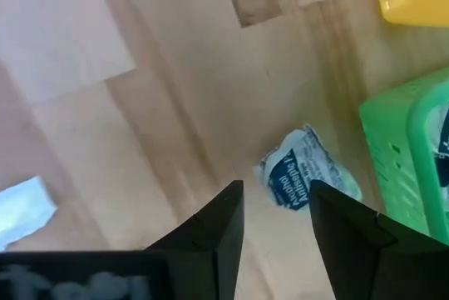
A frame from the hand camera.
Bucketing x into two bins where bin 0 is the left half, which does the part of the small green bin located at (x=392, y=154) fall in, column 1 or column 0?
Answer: column 1
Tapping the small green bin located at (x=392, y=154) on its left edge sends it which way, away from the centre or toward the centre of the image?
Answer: away from the centre
